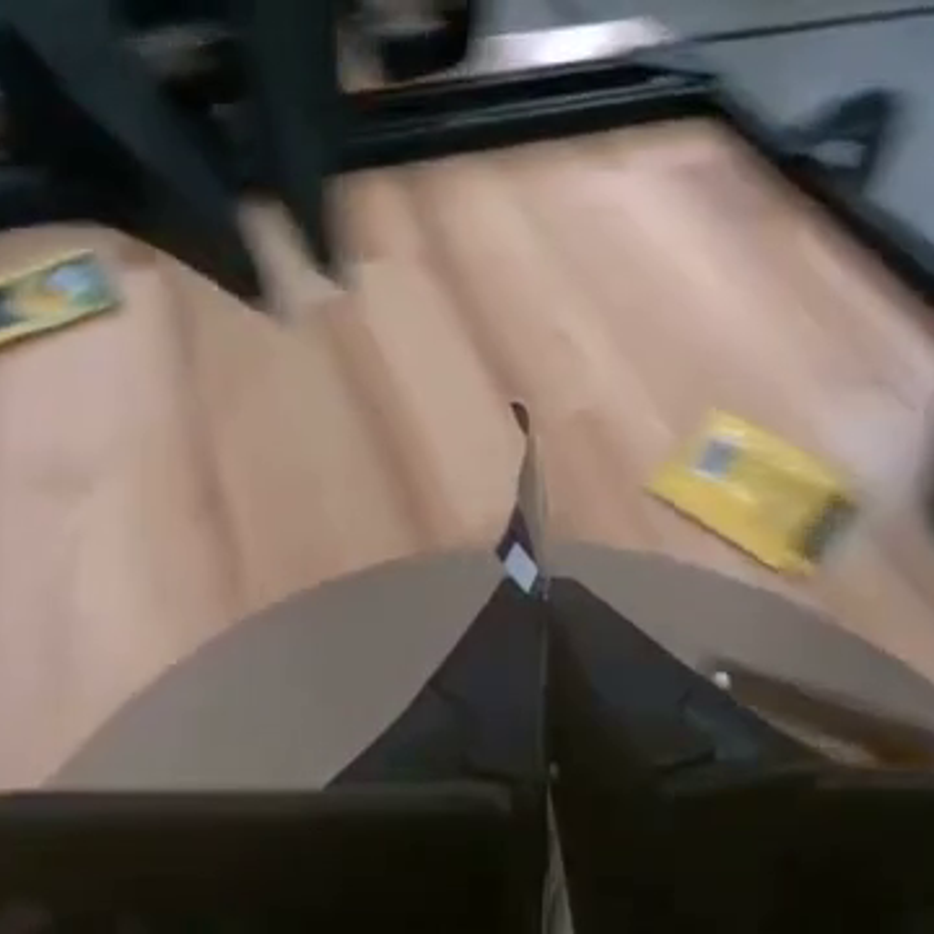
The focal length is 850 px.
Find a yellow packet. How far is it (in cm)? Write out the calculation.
Position in the image: (758, 491)
Endpoints: (686, 445), (833, 538)
Span in pixels = sqrt((833 - 686)**2 + (538 - 445)**2) = 174 px
Real span ~ 7.3 cm
Depth = focal length * real span / span in pixels = 850 * 7.3 / 174 = 35.7 cm
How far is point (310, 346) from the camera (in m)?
0.437
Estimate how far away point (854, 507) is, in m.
0.367
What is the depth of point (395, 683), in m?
0.308
